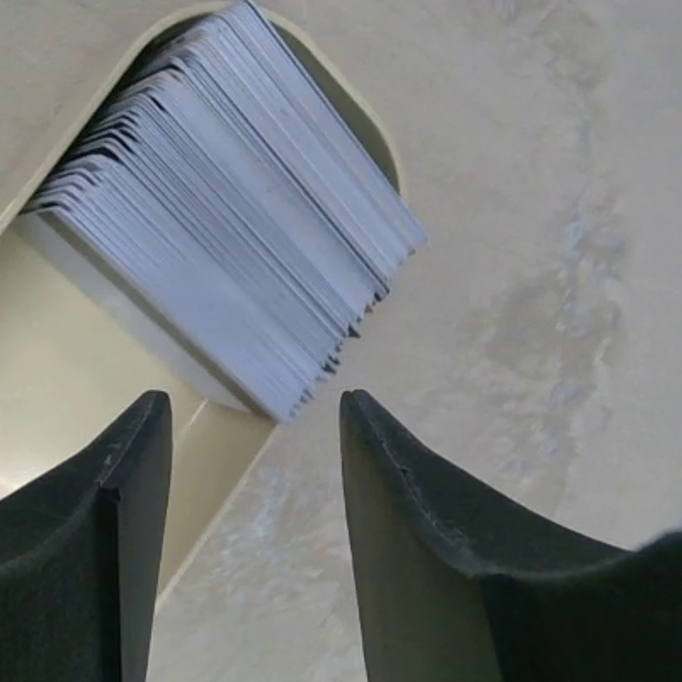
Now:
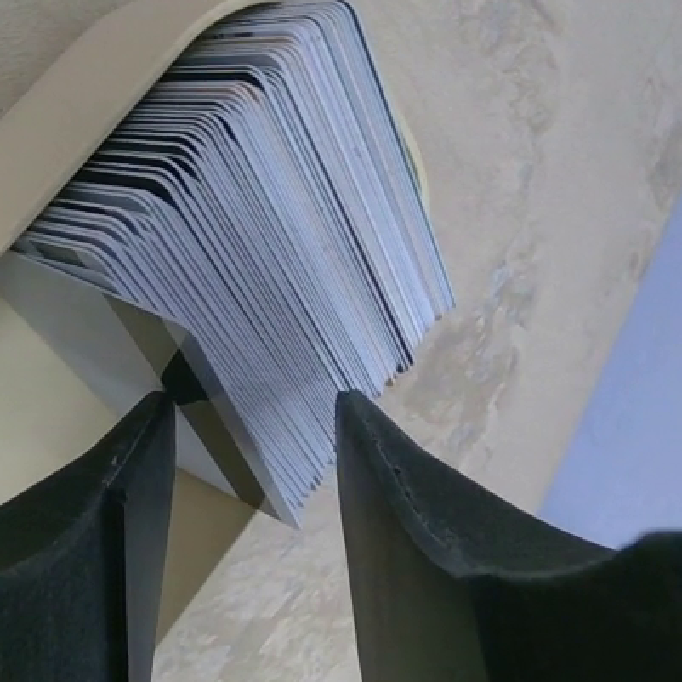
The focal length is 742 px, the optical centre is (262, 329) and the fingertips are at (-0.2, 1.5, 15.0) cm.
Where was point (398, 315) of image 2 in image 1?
[363, 247]
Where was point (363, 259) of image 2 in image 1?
[310, 198]
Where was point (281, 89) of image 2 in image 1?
[200, 71]
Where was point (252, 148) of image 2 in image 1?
[182, 116]
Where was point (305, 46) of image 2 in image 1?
[215, 37]
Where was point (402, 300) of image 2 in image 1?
[363, 234]
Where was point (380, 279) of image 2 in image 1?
[333, 216]
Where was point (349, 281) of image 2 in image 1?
[301, 217]
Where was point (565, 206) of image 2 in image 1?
[644, 156]
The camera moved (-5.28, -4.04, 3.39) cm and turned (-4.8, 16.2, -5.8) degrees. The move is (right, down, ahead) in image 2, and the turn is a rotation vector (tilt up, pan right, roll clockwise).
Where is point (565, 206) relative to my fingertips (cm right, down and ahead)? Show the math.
Match in image 1: (644, 156)
Lens distortion: small
With the camera's turn undone = (644, 156) rotated by (4.8, -16.2, 5.8) degrees = (429, 136)
Disparity in x = 429 - 565 = -136 px
Pixels from centre = 429 - 262 = 167 px
Depth = (focal length * move right - pixels from centre * move ahead) / disparity = (742 * (-5.28) - 167 * 3.39) / (-136) = (-3917.76 - 566.13) / (-136) = -4483.89 / (-136) = 33.0 cm
Right of the camera = (x - centre x) * depth / focal length = (565 - 262) * 33.0 / 742 = 13.5 cm
Down from the camera = (y - centre y) * depth / focal length = (206 - 329) * 33.0 / 742 = -5.5 cm
Offset = (right, down, depth) - fingertips = (13.5, -5.5, 33.0) - (-0.2, 1.5, 15.0) = (13.7, -7.0, 18.0) cm
Would closing now pinch that exact spot? no
